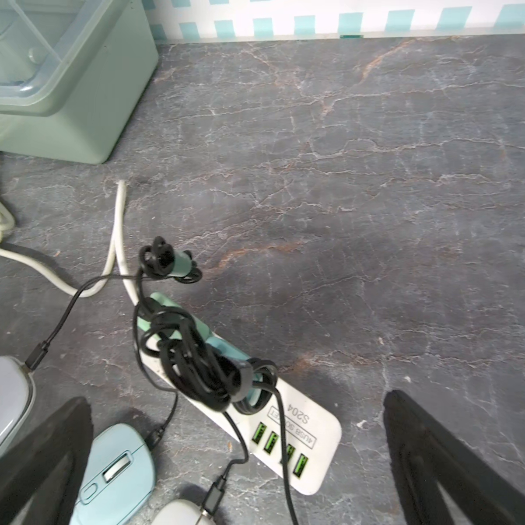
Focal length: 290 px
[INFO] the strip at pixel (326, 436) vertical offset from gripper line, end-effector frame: down by 10.2cm
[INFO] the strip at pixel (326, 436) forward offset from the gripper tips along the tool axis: 6.3cm
